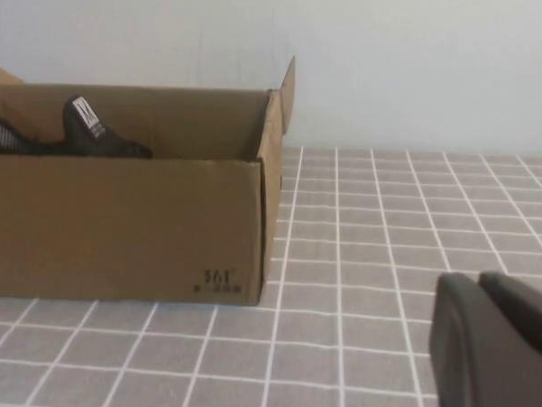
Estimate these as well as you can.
**Question:** What's the range from the camera to the box located at x=117, y=227?
(A) 395 millimetres (B) 224 millimetres (C) 696 millimetres
**Answer:** A

**Question:** Tell me if the point at x=132, y=308 is beyond 600 millimetres from the camera.
(A) No (B) Yes
**Answer:** A

**Question:** Using depth, how far is the box located at x=117, y=227 from the point at x=295, y=221?
(A) 113 millimetres (B) 221 millimetres
**Answer:** B

**Question:** depth of the point at x=528, y=115
(A) 504 millimetres (B) 752 millimetres (C) 1678 millimetres (D) 1124 millimetres
**Answer:** B

**Question:** Does the point at x=230, y=279 appear closer to the camera than the point at x=26, y=26 in this picture?
(A) Yes (B) No
**Answer:** A

